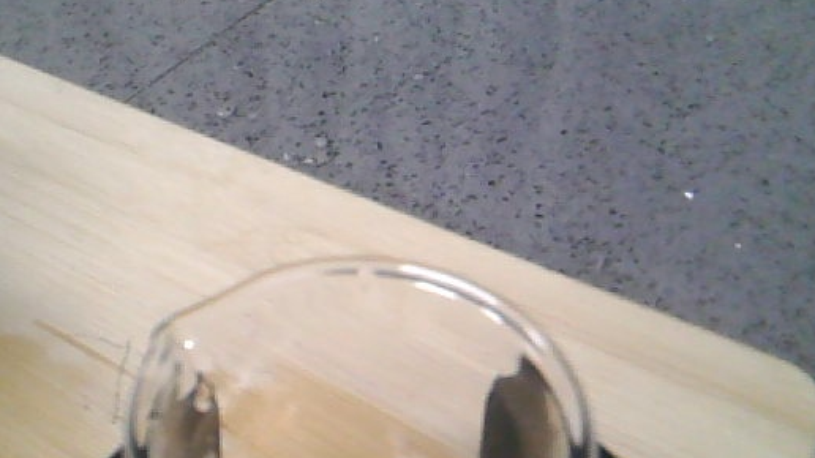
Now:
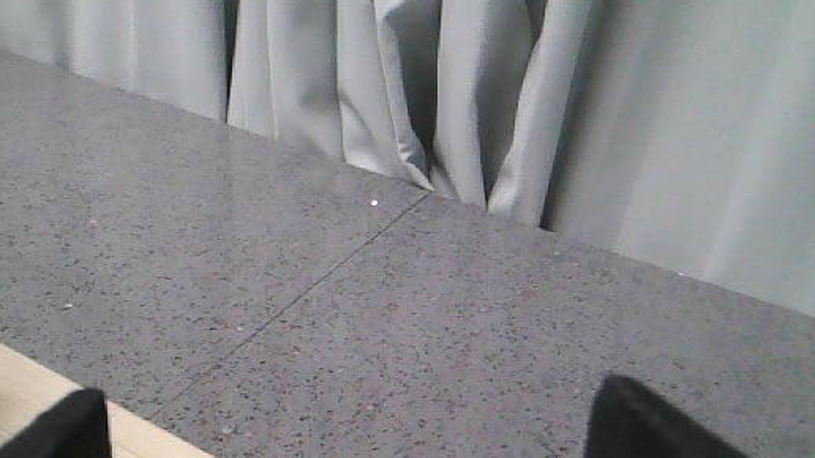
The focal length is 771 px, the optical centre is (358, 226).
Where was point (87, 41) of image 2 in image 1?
out of view
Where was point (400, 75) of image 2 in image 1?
out of view
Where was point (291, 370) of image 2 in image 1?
[310, 42]
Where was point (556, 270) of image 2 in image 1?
out of view
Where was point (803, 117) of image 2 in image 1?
out of view
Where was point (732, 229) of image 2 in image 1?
out of view
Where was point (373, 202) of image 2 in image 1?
out of view
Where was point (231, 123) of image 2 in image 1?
out of view
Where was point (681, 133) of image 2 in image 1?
out of view
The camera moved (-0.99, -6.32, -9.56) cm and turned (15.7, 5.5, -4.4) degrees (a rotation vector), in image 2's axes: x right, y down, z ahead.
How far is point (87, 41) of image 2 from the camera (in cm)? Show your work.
In image 1: out of view, so can't triangulate
Estimated depth ≈ 72.9 cm
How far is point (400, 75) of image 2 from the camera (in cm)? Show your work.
In image 1: out of view, so can't triangulate
Estimated depth ≈ 55.1 cm
